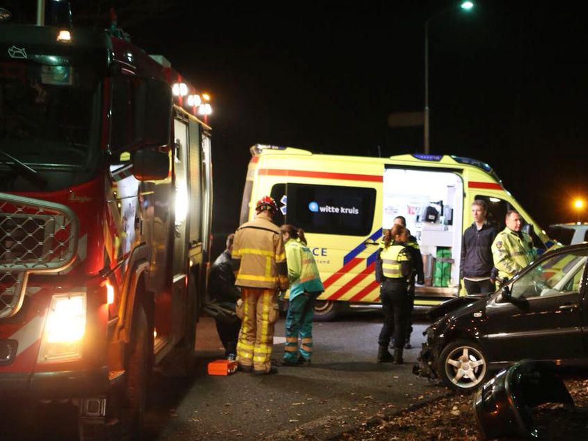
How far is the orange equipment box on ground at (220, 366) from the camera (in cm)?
955.5
